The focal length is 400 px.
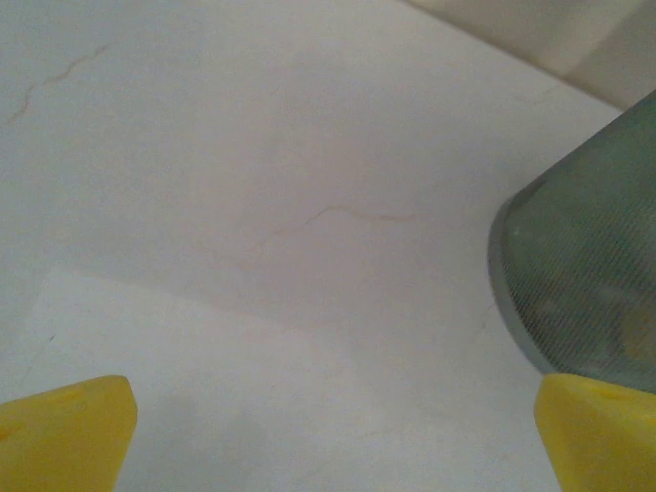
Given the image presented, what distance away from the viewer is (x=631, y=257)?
24.2cm

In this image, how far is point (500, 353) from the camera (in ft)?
1.068

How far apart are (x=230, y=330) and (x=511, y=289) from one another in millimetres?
227

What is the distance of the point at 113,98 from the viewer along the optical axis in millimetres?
290

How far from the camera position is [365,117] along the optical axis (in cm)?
37.0

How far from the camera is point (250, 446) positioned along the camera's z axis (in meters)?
0.239

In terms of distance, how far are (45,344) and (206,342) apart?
87 mm

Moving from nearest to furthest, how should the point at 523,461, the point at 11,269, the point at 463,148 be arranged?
the point at 11,269 < the point at 523,461 < the point at 463,148

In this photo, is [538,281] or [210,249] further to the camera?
[538,281]

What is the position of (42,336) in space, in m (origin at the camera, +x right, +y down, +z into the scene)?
(-0.160, 0.051, 0.223)

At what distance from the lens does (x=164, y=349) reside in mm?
242

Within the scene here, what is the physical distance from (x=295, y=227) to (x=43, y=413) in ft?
0.777

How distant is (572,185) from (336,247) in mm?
185

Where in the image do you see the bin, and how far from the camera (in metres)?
(589, 277), 0.267 metres

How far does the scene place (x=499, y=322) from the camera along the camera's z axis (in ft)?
1.105

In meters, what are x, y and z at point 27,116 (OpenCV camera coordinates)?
(-0.200, -0.086, 0.264)

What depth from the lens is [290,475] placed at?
0.788 ft

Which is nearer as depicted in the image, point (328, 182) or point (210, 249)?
point (210, 249)
